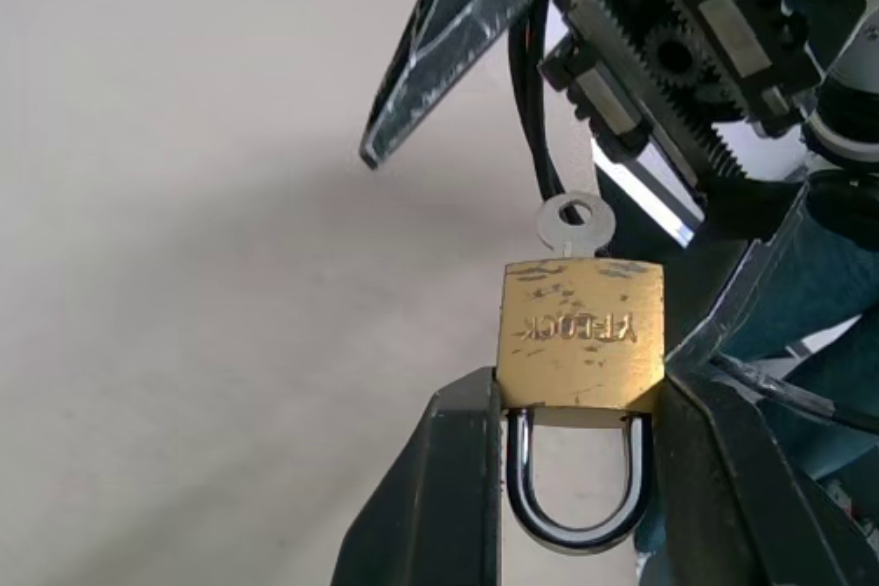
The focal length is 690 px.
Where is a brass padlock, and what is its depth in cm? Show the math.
Location: (581, 329)
Edges: (497, 373), (663, 373)
Apparent span = 663 - 497 = 166 px
True span ≈ 2.3 cm
Depth = focal length * true span / apparent span = 690 * 2.3 / 166 = 9.6 cm
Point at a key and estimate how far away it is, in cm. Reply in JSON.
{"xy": [570, 221], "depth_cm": 11.5}
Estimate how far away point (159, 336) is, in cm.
17.6
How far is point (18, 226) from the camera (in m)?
0.169
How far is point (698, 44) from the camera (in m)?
0.141
